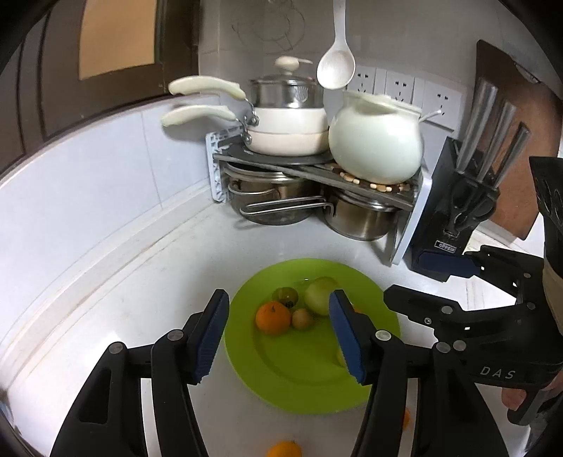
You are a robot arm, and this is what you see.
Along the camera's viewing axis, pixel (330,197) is 38.8 cm out.
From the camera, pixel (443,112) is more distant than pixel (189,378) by 22.7 cm.
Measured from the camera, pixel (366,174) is 28.1 cm away.
